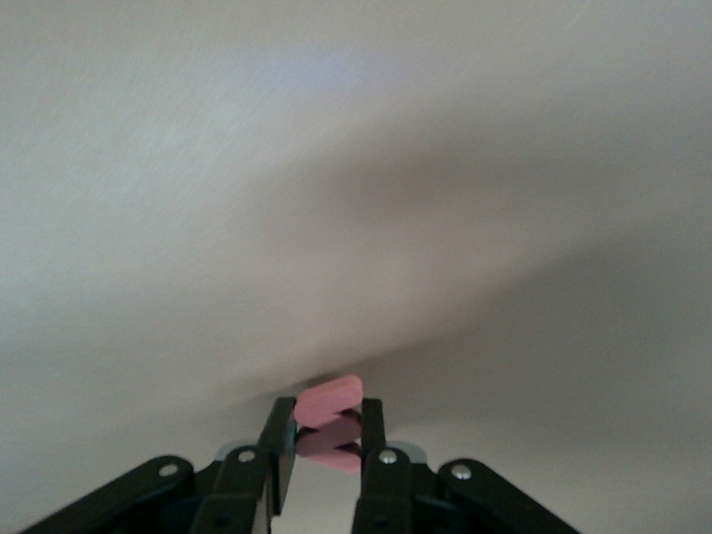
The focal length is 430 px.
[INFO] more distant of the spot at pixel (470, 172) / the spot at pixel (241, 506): The spot at pixel (470, 172).
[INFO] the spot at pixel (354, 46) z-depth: 142 mm.
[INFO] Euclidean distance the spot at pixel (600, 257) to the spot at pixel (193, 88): 157 mm.
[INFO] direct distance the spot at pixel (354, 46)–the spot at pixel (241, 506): 137 mm.
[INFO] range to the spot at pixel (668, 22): 138 mm.
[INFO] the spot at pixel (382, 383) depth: 173 mm.
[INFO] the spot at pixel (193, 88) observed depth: 146 mm.
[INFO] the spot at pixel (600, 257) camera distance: 158 mm.
